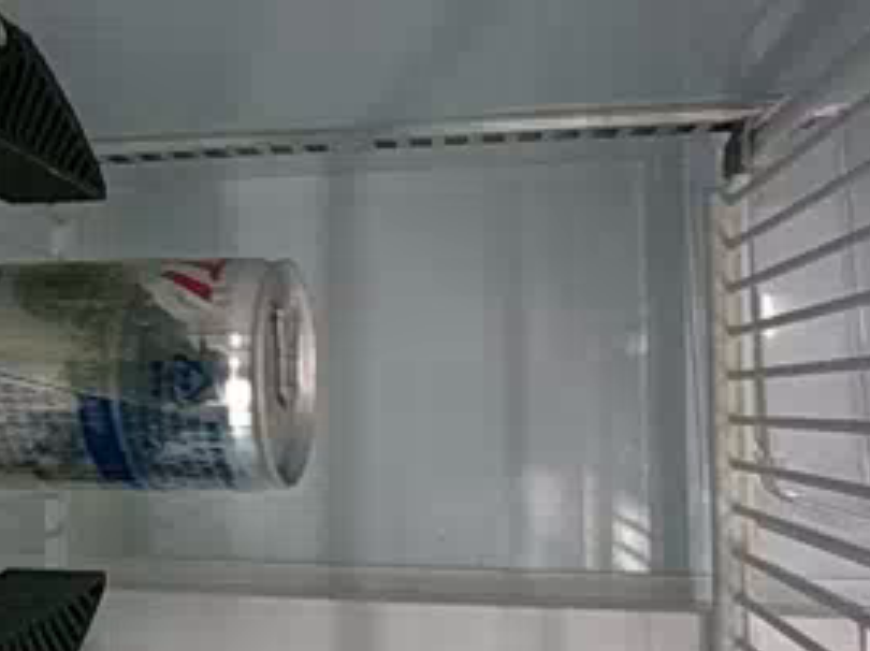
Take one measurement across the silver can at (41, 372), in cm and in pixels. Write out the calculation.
Actual size ≈ 4.8 cm
Edges: (41, 265), (41, 485)
Size in pixels = 485 - 265 = 220 px
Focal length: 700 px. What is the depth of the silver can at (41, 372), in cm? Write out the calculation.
Depth = focal length × actual size / size in pixels = 700 × 4.8 / 220 = 15.3 cm
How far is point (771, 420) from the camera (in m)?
0.230
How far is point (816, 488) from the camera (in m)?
0.211
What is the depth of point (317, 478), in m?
0.311
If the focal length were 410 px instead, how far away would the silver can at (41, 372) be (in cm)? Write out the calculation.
Depth = focal length × actual size / size in pixels = 410 × 4.8 / 220 = 8.9 cm
